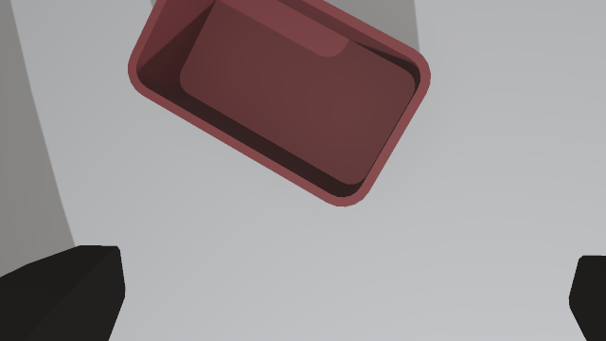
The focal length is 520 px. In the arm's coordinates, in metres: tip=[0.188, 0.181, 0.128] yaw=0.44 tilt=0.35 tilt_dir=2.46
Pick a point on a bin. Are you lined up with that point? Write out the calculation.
Bin: pixel (284, 86)
Going straight down, the gripper lands at: (374, 181)
Error right in the picture ≈ -0.071 m
Error up in the picture ≈ 0.062 m
Picture right, in the arm's axes = (cos(yaw), sin(yaw)) = (cos(0.44), sin(0.44)) = (0.905, 0.426)
Picture up, in the arm's axes = (-sin(yaw), cos(yaw)) = (-0.426, 0.905)
Move = error right × picture right + error up × picture up = -0.071 × (0.905, 0.426) + 0.062 × (-0.426, 0.905) = (-0.091, 0.026) m
Target = tip + move = (0.188, 0.181) + (-0.091, 0.026) = (0.097, 0.207) m
Distance to move = √((-0.091)² + 0.026²) = 0.095 m
Lined up (within 0.02 m)? 0.095 ≥ 0.02, so no
